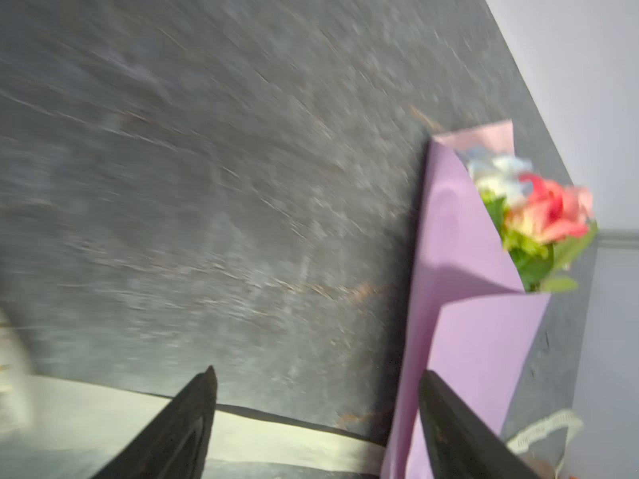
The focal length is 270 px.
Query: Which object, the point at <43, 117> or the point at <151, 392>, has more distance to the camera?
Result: The point at <151, 392>
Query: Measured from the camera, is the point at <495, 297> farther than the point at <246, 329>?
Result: Yes
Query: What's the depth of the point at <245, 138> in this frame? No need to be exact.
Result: 168 mm
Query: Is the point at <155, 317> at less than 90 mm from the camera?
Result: No
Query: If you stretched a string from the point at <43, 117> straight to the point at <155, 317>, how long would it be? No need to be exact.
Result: 101 mm
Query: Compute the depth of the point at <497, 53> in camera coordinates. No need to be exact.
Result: 346 mm
